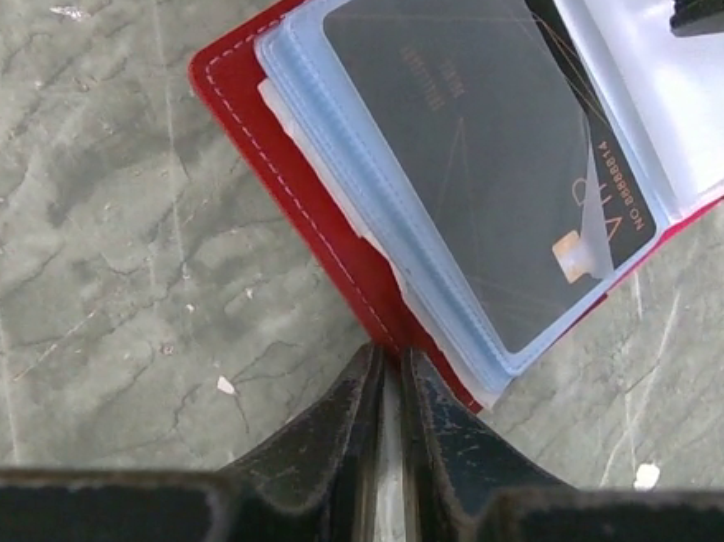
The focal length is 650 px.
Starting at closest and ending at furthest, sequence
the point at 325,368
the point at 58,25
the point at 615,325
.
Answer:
the point at 58,25
the point at 325,368
the point at 615,325

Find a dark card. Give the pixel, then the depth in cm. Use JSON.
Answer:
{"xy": [470, 162], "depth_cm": 14.3}

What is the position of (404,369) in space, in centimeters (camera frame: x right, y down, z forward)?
(0.9, 2.1, 13.4)

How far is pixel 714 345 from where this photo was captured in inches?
7.37

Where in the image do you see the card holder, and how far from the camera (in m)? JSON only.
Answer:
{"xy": [226, 88], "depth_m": 0.127}

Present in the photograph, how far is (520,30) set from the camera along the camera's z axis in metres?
0.14

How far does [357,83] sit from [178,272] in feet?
0.18

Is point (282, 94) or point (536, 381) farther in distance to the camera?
point (536, 381)

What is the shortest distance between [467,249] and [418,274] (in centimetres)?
1.3

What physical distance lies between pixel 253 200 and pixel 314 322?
0.100 ft

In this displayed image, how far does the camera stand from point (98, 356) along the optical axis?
0.441ft

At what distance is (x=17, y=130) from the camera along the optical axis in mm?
126

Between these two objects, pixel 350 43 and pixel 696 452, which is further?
pixel 696 452

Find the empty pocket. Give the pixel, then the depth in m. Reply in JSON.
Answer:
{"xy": [695, 94], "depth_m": 0.155}

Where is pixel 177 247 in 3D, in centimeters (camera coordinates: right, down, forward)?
(-3.8, -0.5, 13.7)

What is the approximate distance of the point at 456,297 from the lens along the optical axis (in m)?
0.14

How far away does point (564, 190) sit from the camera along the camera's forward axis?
0.15 meters

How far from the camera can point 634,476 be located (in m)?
0.18

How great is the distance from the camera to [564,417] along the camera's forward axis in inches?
6.79
